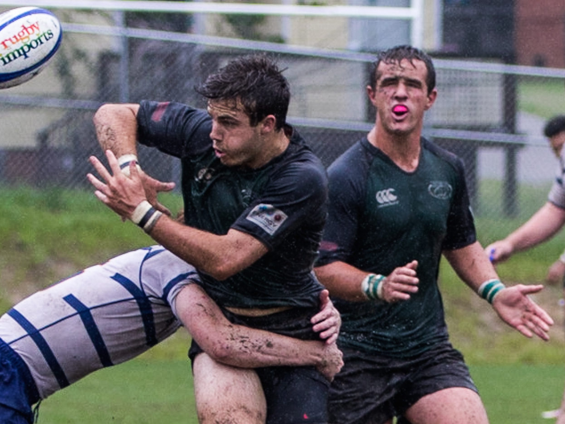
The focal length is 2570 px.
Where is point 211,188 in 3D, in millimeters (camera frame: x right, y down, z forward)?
(-253, -83, 9099)

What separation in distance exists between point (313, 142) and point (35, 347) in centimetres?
1745

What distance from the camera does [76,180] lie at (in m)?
26.3

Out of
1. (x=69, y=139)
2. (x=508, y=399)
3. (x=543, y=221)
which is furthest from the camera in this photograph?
(x=69, y=139)

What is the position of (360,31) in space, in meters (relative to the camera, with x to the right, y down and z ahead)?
(0.83, -1.92, 27.39)

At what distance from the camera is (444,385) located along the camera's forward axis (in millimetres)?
10259

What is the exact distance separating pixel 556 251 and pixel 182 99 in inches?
186

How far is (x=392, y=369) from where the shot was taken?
10444 millimetres

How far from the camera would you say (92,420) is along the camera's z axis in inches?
649

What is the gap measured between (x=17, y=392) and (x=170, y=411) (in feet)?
28.1

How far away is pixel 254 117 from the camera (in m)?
8.75

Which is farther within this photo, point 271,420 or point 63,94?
point 63,94

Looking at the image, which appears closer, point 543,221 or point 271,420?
point 271,420

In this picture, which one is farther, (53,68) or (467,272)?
(53,68)

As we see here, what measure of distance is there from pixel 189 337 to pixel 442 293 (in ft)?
9.94

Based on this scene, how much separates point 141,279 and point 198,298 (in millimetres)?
349

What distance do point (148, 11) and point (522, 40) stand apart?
1124cm

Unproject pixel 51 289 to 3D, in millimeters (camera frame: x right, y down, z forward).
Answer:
(-820, 274, 9100)

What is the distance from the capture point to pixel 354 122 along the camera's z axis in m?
27.0

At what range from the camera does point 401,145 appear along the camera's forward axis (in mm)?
10648

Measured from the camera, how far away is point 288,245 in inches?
357

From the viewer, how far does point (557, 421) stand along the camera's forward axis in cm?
1361

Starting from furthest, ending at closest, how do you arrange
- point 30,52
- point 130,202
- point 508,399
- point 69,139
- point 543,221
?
1. point 69,139
2. point 508,399
3. point 543,221
4. point 30,52
5. point 130,202
